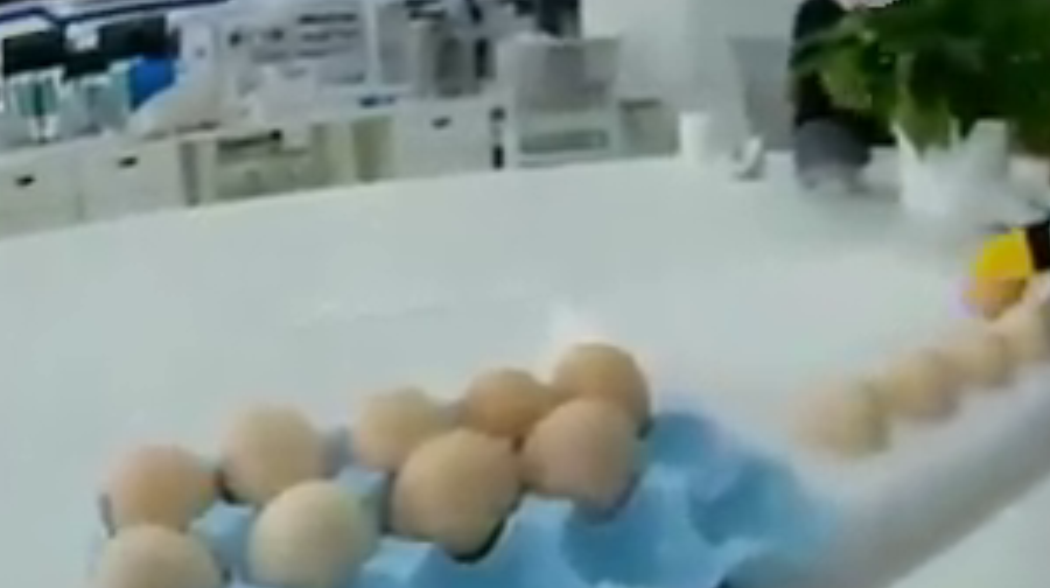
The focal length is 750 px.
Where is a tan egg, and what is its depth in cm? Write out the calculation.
Pixel: (456, 491)
Edge pixels: (403, 467), (510, 510)
Size in the image = √((510 - 403)² + (510 - 467)²) = 115 px
True size ≈ 3.7 cm
Depth = focal length · true size / size in the image = 750 · 3.7 / 115 = 24.1 cm
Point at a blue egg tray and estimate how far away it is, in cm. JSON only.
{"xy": [712, 519], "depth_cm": 24.4}
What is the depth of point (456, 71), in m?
3.58
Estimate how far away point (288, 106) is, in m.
3.14
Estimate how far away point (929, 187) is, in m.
0.78
